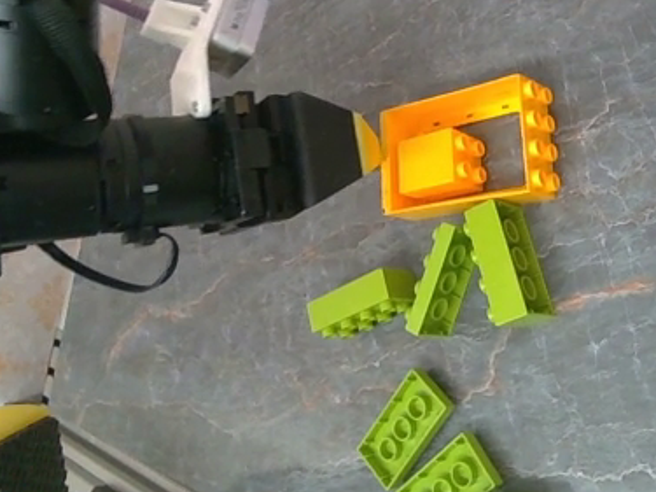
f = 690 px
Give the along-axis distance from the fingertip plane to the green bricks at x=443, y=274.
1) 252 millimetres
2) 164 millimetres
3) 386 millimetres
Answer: 1)
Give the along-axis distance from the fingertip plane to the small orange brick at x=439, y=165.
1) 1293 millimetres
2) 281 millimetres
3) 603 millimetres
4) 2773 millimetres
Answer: 2)
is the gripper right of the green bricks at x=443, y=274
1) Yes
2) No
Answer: 2)
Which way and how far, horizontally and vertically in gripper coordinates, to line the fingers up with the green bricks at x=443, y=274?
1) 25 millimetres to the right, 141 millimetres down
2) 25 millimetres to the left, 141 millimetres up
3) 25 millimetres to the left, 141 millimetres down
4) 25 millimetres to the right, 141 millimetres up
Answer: 1)
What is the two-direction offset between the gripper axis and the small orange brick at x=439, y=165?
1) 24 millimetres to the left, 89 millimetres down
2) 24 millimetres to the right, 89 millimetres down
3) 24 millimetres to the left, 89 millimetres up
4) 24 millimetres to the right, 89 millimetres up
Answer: 2)
